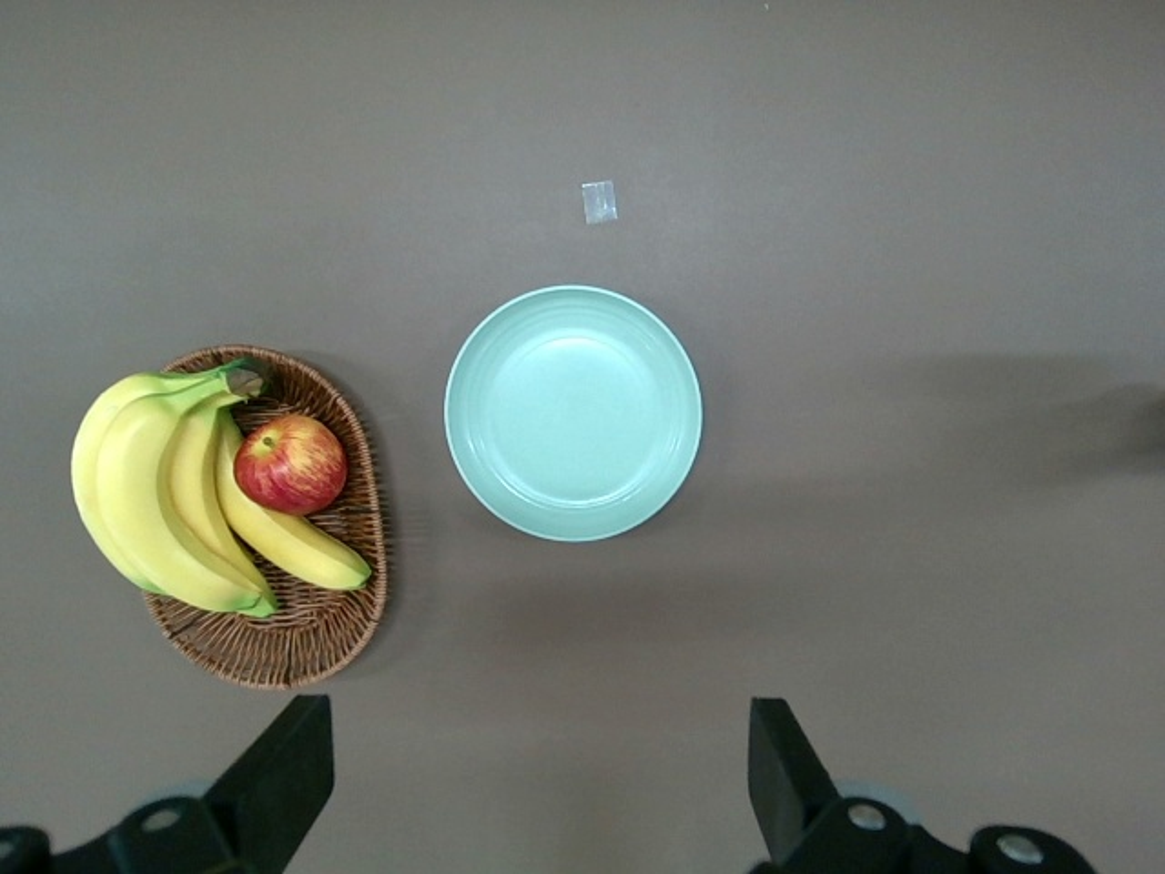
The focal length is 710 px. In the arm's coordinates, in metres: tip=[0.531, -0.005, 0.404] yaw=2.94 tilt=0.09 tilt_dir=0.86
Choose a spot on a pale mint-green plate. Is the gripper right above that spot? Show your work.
Pale mint-green plate: pixel (572, 392)
Spot straight below the gripper: (598, 436)
Error right in the image ≈ -0.020 m
Error up in the image ≈ 0.035 m
Image right, in the arm's axes = (cos(yaw), sin(yaw)) = (cos(2.94), sin(2.94)) = (-0.980, 0.200)
Image up, in the arm's axes = (-sin(yaw), cos(yaw)) = (-0.200, -0.980)
Move = error right * image right + error up * image up = -0.020 * (-0.980, 0.200) + 0.035 * (-0.200, -0.980) = (0.013, -0.038) m
New position = tip + move = (0.531, -0.005) + (0.013, -0.038) = (0.544, -0.043) m
Distance to move = sqrt(0.013^2 + (-0.038)^2) = 0.040 m
Lined up (within 0.02 m)? 0.040 >= 0.02, so no
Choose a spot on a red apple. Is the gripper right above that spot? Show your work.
Red apple: pixel (288, 463)
Spot straight below the gripper: (598, 436)
Error right in the image ≈ -0.228 m
Error up in the image ≈ -0.009 m
Image right, in the arm's axes = (cos(yaw), sin(yaw)) = (cos(2.94), sin(2.94)) = (-0.980, 0.200)
Image up, in the arm's axes = (-sin(yaw), cos(yaw)) = (-0.200, -0.980)
Move = error right * image right + error up * image up = -0.228 * (-0.980, 0.200) + (-0.009) * (-0.200, -0.980) = (0.225, -0.037) m
New position = tip + move = (0.531, -0.005) + (0.225, -0.037) = (0.756, -0.042) m
Distance to move = sqrt(0.225^2 + (-0.037)^2) = 0.228 m
Lined up (within 0.02 m)? 0.228 >= 0.02, so no
